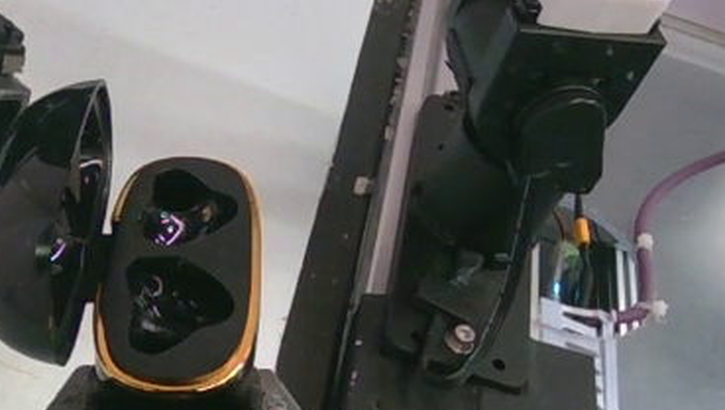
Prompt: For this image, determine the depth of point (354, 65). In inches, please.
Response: It's 21.9in away.

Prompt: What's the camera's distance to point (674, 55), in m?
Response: It's roughly 0.685m from the lens.

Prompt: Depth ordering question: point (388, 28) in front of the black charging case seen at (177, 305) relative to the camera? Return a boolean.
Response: False

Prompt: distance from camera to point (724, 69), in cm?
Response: Close to 69.1cm.

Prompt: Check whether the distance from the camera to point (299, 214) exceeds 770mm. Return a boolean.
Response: False

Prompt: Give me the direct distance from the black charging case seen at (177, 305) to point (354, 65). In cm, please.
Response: Roughly 44.8cm.

